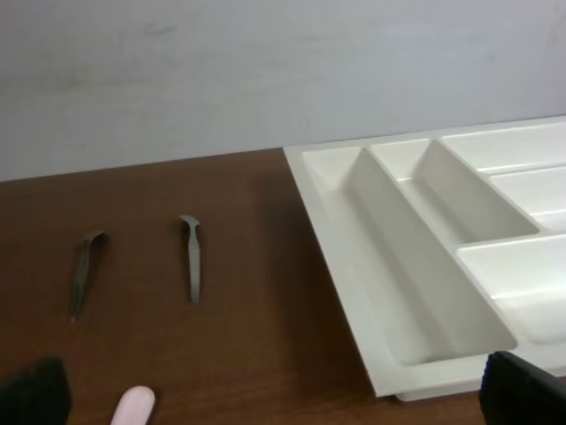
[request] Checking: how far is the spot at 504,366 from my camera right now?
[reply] 0.087 m, roughly.
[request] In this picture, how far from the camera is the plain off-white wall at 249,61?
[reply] Estimated at 0.567 m.
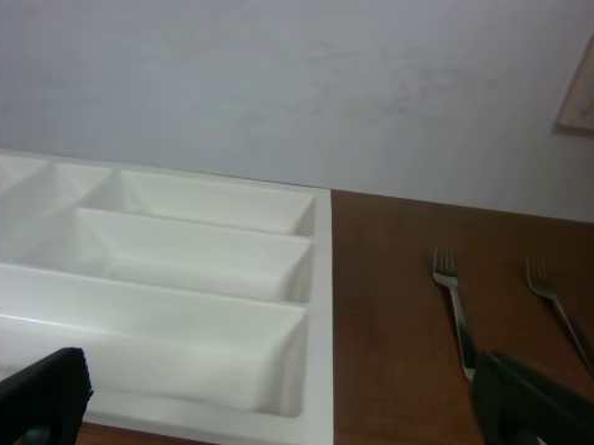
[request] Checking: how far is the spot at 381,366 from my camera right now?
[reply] 0.328 m, roughly.
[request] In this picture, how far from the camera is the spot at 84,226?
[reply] Estimated at 0.400 m.
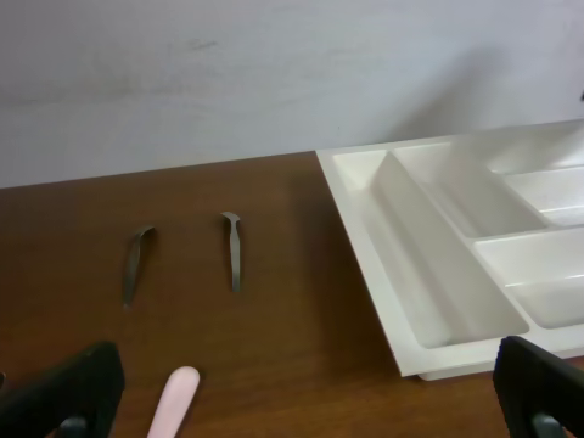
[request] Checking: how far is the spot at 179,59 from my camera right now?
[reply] 0.542 m, roughly.
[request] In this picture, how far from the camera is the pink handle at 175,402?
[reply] Estimated at 0.270 m.
